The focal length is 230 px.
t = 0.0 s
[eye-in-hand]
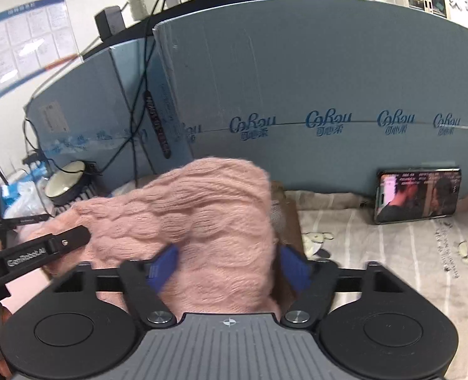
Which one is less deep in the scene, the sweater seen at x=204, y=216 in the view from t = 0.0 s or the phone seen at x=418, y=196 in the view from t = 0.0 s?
the sweater
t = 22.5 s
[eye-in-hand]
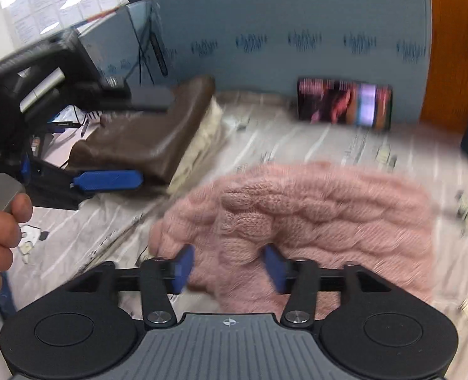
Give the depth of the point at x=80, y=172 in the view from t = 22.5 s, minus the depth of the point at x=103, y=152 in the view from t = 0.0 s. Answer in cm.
-20.5 cm
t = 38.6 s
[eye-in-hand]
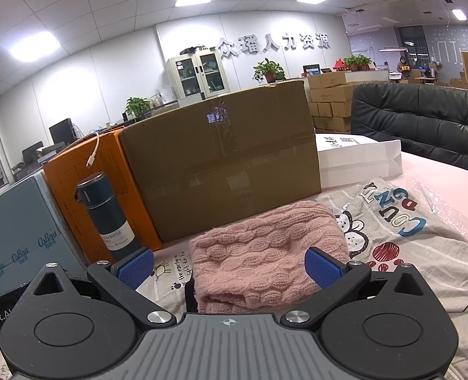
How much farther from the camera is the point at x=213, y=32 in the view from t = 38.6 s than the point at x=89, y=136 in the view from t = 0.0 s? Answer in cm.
318.8 cm
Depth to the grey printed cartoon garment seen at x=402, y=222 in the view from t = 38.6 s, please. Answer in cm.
33.4 cm
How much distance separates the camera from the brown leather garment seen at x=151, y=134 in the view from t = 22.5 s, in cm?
28.9 cm
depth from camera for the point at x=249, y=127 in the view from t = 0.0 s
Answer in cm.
26.2 cm
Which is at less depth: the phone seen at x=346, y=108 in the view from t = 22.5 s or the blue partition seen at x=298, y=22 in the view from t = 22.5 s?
the blue partition
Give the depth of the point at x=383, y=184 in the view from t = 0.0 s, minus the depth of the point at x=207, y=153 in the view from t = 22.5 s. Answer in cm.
-7.0 cm
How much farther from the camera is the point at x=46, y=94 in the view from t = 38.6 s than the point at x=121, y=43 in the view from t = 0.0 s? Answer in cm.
255.6 cm
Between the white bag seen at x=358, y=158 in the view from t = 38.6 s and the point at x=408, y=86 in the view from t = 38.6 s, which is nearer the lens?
the white bag seen at x=358, y=158 in the view from t = 38.6 s
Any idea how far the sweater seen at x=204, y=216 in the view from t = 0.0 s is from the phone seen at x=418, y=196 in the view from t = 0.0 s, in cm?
29.7 cm
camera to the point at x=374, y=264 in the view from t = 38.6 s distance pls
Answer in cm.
30.3 cm
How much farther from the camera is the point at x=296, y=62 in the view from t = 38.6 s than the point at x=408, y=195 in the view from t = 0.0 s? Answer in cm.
404.6 cm
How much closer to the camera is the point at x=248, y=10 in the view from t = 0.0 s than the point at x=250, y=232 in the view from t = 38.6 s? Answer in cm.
14.0 cm
